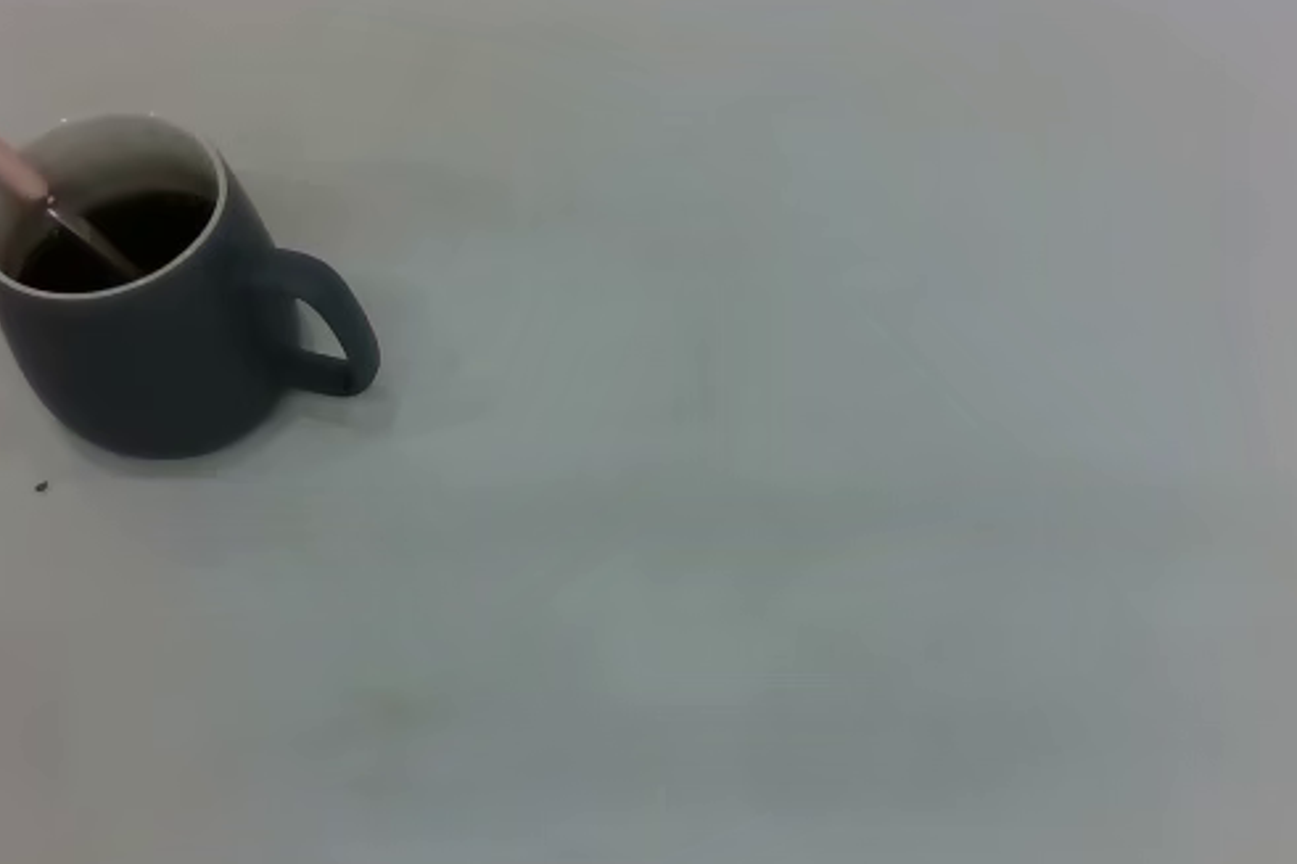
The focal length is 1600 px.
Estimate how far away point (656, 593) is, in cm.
53.8
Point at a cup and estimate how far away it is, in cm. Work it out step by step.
Location: (146, 321)
Edges: (83, 123), (240, 437)
Apparent span = sqrt((240 - 83)**2 + (437 - 123)**2) = 351 px
Real span ~ 11.3 cm
Depth = focal length * real span / apparent span = 1600 * 11.3 / 351 = 51.5 cm
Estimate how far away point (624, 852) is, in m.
0.494
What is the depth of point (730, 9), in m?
0.674
